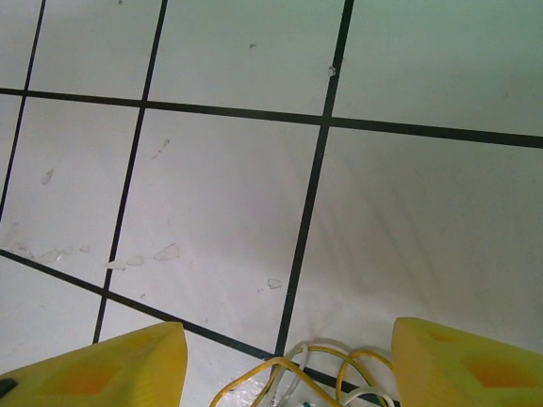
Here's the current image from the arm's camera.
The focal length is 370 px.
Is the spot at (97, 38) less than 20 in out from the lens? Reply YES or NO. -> YES
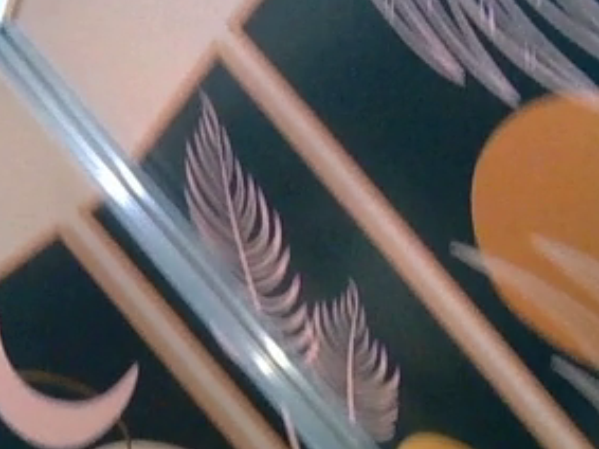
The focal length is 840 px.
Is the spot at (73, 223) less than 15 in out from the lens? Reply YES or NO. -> NO
